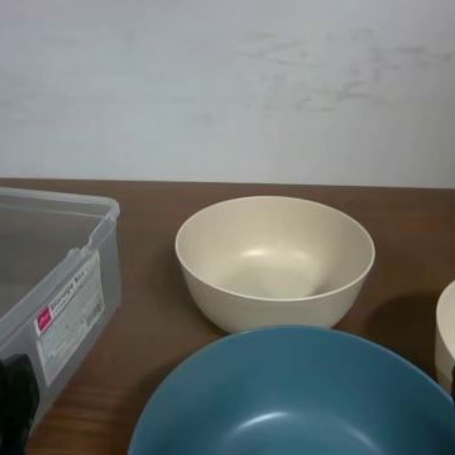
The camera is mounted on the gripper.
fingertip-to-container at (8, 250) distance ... 35.3 cm
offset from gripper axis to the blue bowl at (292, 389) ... right: 3.7 cm and down: 13.5 cm
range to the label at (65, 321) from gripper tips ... 20.7 cm
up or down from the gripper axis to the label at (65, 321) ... down
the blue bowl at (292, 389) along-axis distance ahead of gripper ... 12.5 cm
